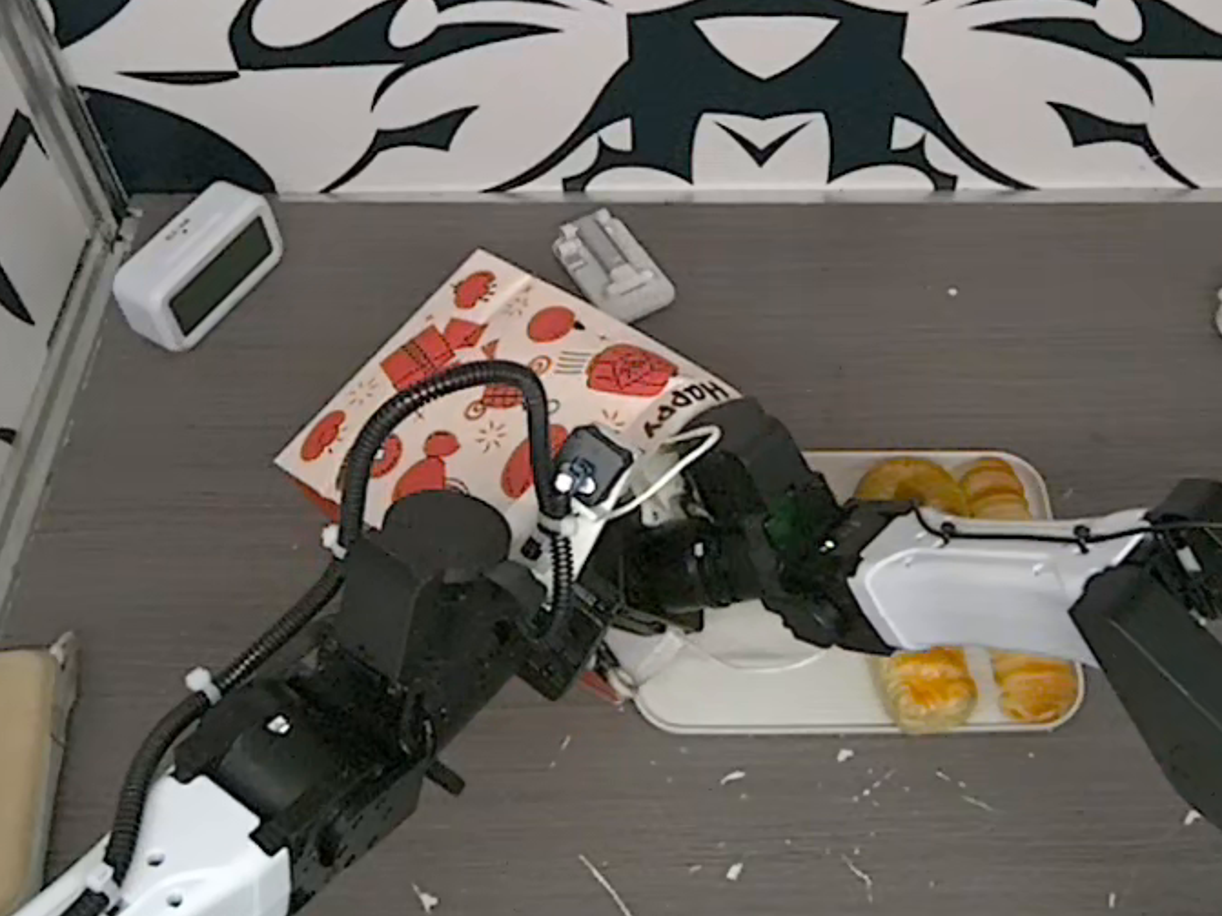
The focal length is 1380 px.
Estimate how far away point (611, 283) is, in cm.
115.0
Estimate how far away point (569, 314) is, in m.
0.94
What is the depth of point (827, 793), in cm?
89.1
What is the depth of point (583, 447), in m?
0.67
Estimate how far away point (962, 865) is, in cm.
86.7
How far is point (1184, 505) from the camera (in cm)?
59.1
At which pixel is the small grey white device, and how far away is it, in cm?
(600, 252), 116.9 cm
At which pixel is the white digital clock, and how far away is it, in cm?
(186, 283), 107.9 cm
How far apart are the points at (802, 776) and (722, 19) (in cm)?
60.2
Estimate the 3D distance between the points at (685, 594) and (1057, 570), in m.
0.29
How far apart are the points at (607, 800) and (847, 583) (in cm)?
27.3
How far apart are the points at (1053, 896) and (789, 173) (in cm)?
65.4
